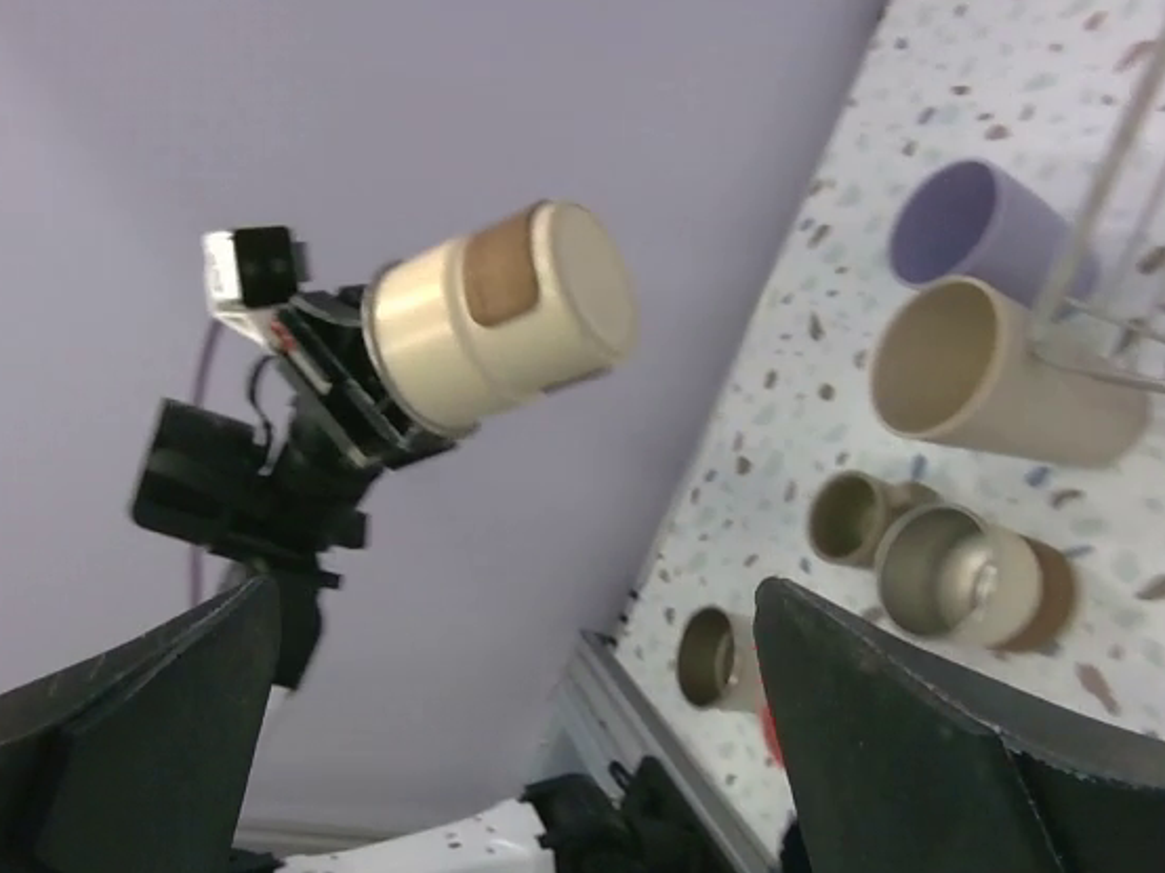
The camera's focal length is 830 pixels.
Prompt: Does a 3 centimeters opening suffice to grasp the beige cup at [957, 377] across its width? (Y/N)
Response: N

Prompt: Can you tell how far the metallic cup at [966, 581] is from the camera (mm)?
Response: 494

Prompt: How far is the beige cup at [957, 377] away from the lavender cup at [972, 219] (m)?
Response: 0.121

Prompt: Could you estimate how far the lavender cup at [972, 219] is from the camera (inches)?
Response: 20.0

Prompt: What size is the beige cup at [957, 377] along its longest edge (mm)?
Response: 139

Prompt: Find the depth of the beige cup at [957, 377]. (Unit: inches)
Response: 18.1

